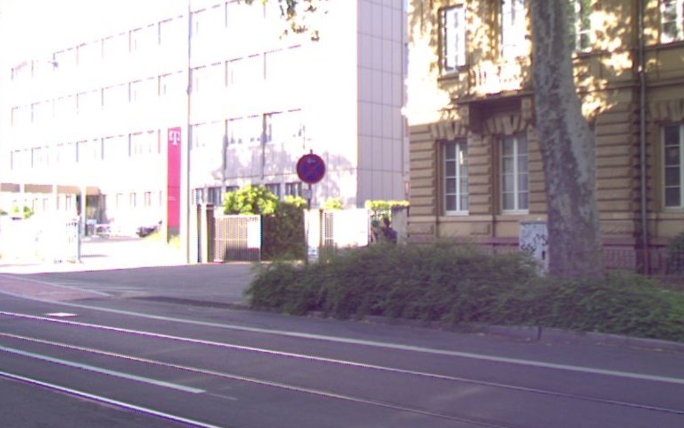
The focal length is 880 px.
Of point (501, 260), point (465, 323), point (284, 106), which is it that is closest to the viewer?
point (465, 323)

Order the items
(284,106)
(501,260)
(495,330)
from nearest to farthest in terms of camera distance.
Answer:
(495,330), (501,260), (284,106)

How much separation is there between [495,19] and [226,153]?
46.0 meters

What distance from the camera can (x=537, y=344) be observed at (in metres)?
10.3

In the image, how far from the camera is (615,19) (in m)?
23.6

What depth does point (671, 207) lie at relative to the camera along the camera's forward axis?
23.1 metres

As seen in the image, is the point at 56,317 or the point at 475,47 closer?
the point at 56,317

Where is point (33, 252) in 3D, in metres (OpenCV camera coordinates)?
(-14.23, 1.71, 40.62)

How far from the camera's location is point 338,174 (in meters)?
61.7

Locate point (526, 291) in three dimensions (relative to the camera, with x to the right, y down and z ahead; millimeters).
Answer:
(2702, 1096, 12901)

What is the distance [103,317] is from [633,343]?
24.7ft

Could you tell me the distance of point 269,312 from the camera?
1421 centimetres

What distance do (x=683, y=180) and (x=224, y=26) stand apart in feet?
173

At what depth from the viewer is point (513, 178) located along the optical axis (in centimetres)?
2632

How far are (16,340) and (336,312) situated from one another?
17.3 ft

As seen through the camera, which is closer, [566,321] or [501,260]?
[566,321]

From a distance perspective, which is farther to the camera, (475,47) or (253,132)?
(253,132)

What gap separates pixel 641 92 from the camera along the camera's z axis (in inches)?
926

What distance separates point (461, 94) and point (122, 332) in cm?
1699

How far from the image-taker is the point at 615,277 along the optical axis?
1224 centimetres

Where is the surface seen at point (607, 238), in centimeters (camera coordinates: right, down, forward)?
(388, 35, 1286)

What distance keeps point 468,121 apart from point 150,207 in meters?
54.8

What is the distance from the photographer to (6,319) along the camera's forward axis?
42.8 ft
